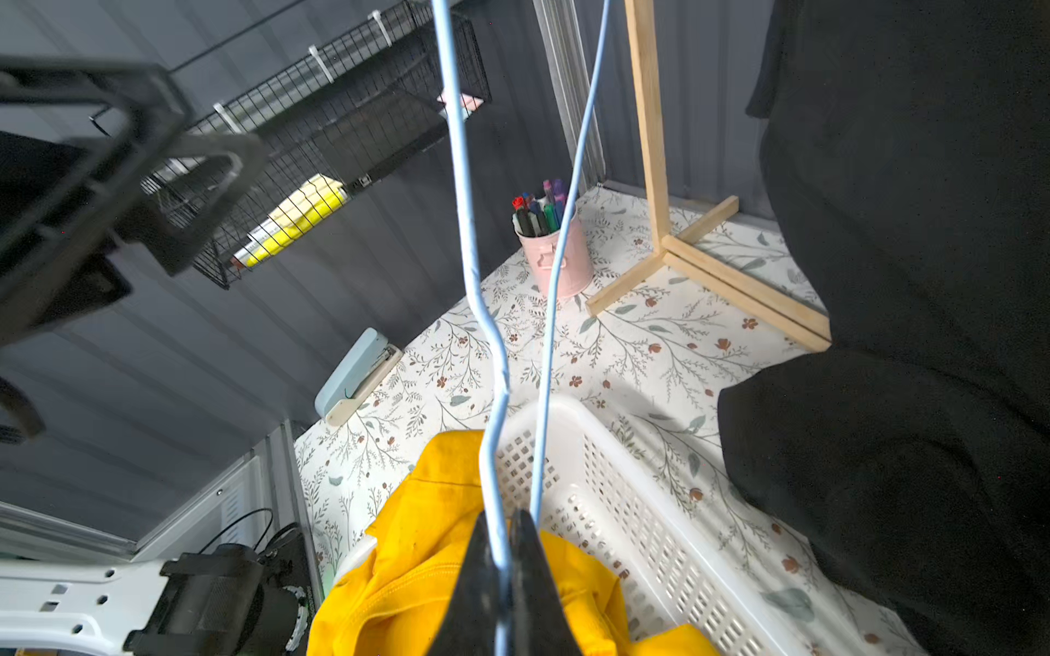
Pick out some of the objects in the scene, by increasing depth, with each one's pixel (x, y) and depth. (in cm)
1. yellow cloth: [395, 603], 25.5 cm
2. white plastic basket: [597, 498], 35.9 cm
3. wooden stand: [808, 327], 37.8 cm
4. pink pen holder: [576, 274], 54.2 cm
5. blue stapler: [372, 357], 58.6 cm

